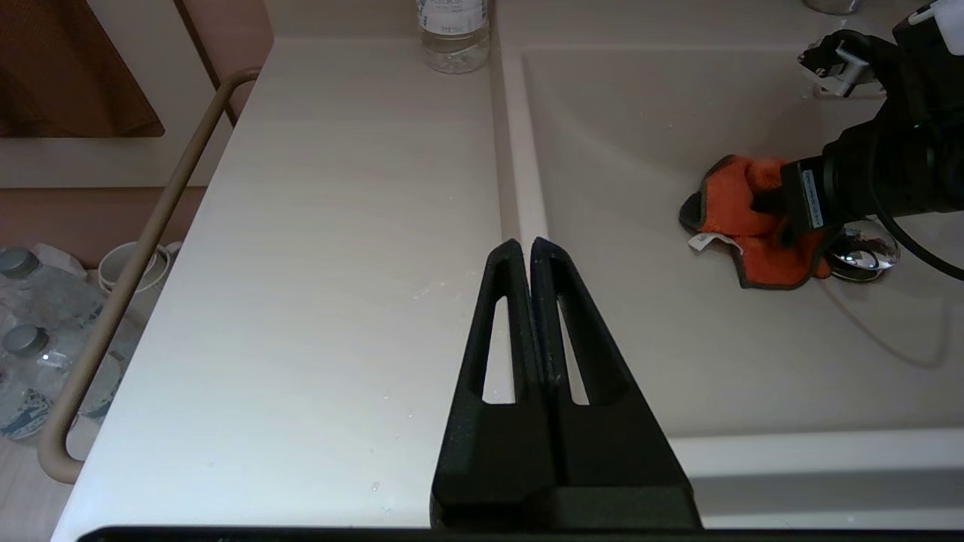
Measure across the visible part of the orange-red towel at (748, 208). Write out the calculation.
Actual span ~ 12.0 cm
Endpoints: (710, 170), (814, 275)
Apparent span = sqrt((814 - 710)**2 + (275 - 170)**2) = 148 px
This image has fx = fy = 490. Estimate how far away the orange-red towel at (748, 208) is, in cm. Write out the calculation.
Distance = focal length * actual span / apparent span = 490 * 12.0 / 148 = 39.7 cm
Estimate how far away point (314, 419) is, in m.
0.25
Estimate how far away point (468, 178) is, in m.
0.38
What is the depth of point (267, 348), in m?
0.28
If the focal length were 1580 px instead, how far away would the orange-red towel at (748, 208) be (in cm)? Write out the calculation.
Distance = focal length * actual span / apparent span = 1580 * 12.0 / 148 = 128.1 cm
